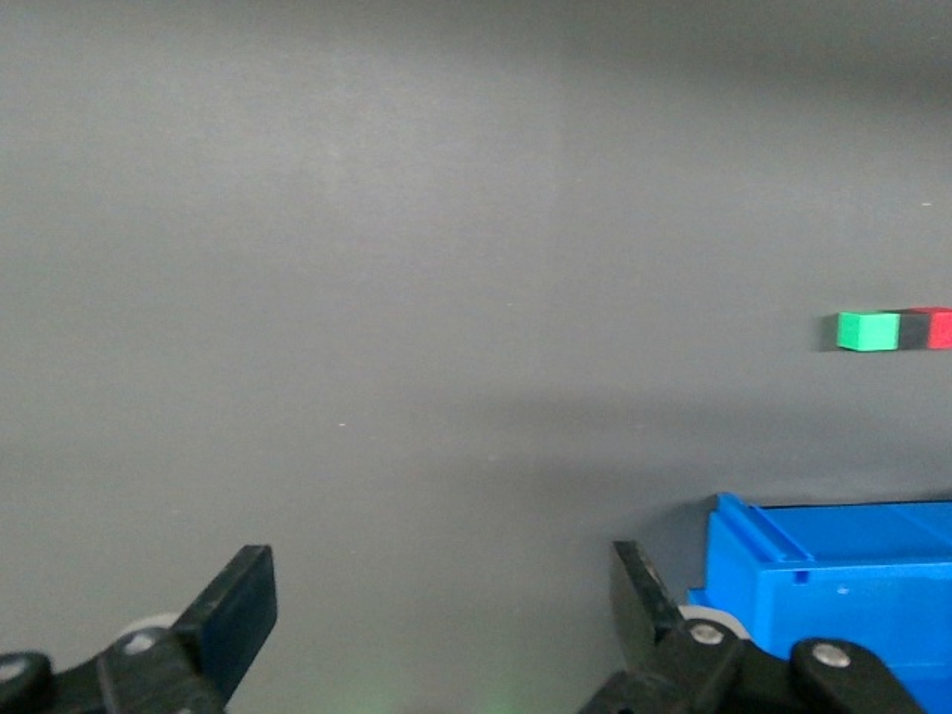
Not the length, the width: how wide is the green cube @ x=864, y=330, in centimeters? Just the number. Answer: 3.7
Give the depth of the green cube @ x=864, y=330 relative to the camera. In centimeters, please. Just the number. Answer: 56.7
